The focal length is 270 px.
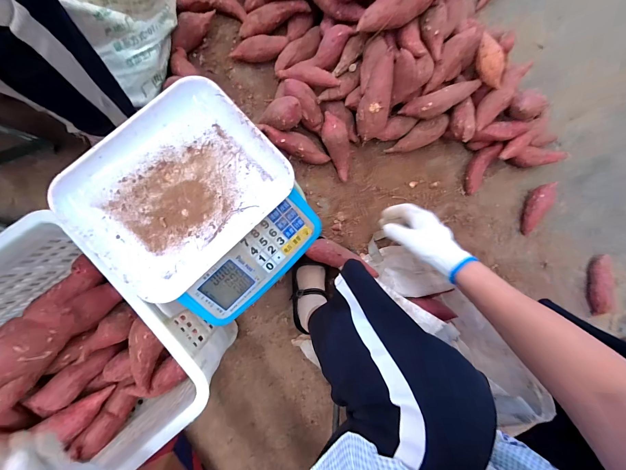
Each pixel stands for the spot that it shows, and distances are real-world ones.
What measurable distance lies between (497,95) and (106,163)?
84.3 cm

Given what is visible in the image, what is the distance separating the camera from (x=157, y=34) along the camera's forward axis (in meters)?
0.56

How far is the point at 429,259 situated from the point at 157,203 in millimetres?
388

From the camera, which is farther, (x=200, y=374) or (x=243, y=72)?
(x=243, y=72)

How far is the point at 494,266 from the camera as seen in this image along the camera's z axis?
2.651 feet

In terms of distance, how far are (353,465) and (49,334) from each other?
0.42 meters

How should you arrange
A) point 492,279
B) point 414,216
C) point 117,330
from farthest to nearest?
point 117,330 > point 414,216 > point 492,279

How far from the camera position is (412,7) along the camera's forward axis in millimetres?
569

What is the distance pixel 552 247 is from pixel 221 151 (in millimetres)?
1036

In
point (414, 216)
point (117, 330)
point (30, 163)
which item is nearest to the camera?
point (414, 216)

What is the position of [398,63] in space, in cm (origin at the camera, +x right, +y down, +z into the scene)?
(18.1, -36.2, 56.9)

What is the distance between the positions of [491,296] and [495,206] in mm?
554

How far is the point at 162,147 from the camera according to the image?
1.106 feet

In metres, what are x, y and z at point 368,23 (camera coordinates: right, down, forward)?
(0.117, -0.442, 0.566)

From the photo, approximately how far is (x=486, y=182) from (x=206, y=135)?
794 millimetres

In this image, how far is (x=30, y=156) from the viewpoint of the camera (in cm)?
64.6

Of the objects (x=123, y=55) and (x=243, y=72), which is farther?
(x=243, y=72)

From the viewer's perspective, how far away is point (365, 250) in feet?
2.40

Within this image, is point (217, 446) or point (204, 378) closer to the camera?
point (204, 378)

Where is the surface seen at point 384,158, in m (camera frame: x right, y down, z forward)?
(0.201, -0.215, 0.756)

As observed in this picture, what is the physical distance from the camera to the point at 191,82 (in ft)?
1.08

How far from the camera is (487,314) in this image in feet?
1.24

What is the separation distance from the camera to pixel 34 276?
48.5 centimetres
